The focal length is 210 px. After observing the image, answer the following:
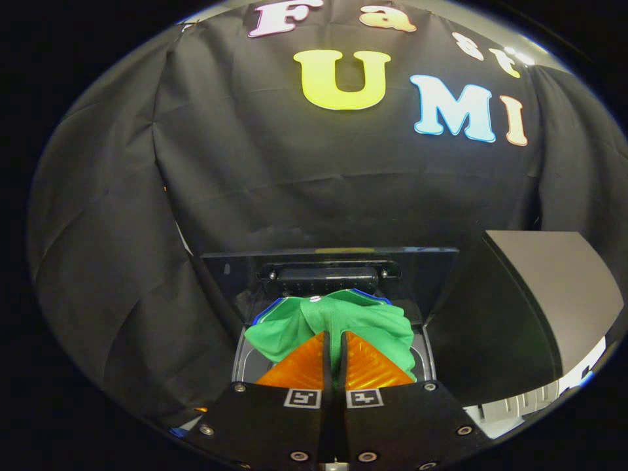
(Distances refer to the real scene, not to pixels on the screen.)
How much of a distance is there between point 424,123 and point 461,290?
63.7 centimetres

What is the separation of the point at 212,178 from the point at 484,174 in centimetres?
99.5

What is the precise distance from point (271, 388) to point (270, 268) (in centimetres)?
21.7

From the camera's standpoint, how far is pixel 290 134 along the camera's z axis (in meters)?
0.595

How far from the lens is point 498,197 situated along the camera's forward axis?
66.3cm

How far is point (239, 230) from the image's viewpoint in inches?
27.88

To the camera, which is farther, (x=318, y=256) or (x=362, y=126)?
(x=362, y=126)

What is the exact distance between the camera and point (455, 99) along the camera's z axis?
499 mm

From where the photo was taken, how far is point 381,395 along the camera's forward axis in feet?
0.187

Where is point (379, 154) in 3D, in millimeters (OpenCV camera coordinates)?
(209, -313, 646)

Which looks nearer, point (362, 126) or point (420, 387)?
point (420, 387)

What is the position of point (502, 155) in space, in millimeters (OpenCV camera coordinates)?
(762, -406, 568)

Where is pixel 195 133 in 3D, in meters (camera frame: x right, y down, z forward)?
(-0.361, -0.346, 0.491)

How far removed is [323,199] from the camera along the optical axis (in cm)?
71.6

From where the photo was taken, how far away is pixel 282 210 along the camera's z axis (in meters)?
0.716

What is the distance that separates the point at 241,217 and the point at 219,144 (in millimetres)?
286

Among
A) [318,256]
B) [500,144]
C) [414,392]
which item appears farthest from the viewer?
[500,144]

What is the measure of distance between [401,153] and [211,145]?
613mm

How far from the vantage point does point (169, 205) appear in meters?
0.562

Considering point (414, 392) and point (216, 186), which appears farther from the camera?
point (216, 186)

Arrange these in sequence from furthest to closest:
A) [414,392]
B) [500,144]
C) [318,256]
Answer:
[500,144]
[318,256]
[414,392]

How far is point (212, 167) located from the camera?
22.65 inches

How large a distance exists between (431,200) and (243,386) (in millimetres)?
828
